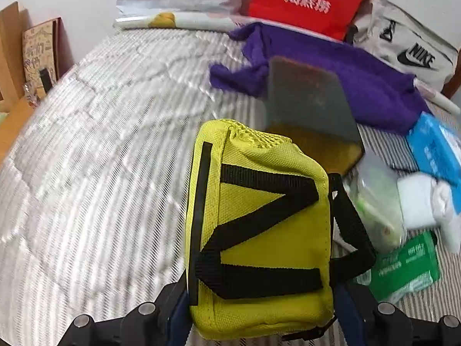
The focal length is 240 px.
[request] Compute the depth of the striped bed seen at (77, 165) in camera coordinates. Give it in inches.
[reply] approx. 6.3 in
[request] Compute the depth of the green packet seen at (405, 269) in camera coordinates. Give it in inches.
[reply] approx. 7.2 in
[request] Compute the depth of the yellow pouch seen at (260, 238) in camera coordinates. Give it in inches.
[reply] approx. 3.7 in
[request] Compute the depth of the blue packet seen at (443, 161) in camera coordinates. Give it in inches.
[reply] approx. 9.1 in
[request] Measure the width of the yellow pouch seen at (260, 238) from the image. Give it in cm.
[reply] approx. 7.4 cm
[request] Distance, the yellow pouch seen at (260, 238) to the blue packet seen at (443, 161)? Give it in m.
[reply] approx. 0.270 m
